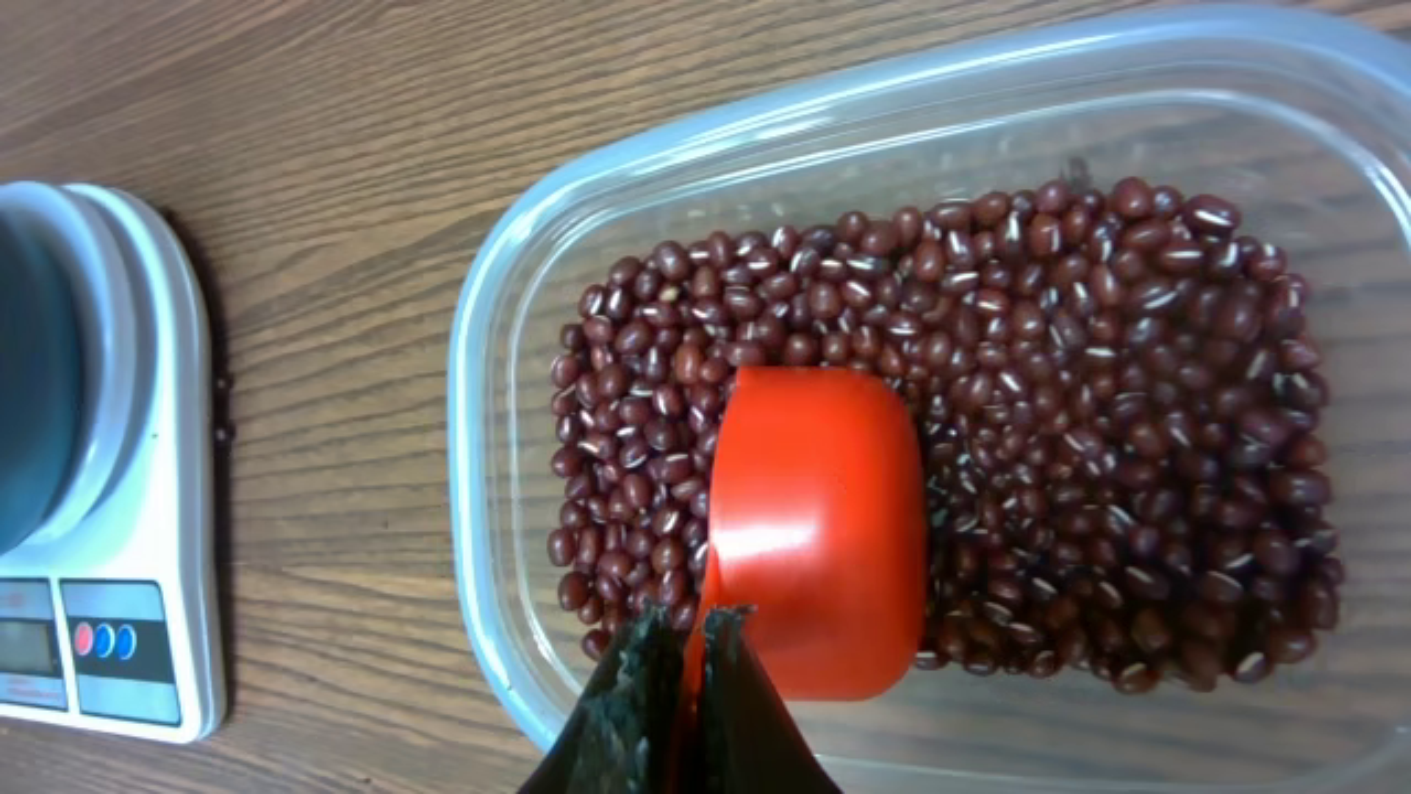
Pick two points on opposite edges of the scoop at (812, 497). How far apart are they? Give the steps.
True size ~ 5.8 cm
Edge pixels: (812, 369), (812, 698)
Size in the image = 698 - 369 = 329 px
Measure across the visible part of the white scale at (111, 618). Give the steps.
True size ~ 21.2 cm
Edge pixels: (112, 190), (112, 731)
Size in the image = 731 - 190 = 541 px
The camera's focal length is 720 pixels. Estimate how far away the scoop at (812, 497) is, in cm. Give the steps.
Depth = focal length * true size / size in the image = 720 * 5.8 / 329 = 12.7 cm
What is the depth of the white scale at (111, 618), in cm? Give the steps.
Depth = focal length * true size / size in the image = 720 * 21.2 / 541 = 28.2 cm
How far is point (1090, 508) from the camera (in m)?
0.132
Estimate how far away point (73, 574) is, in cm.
28.0
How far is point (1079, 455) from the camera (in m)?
0.131
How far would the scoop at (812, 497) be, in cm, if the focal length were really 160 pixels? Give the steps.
Depth = focal length * true size / size in the image = 160 * 5.8 / 329 = 2.8 cm
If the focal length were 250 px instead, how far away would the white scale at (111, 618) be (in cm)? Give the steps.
Depth = focal length * true size / size in the image = 250 * 21.2 / 541 = 9.8 cm
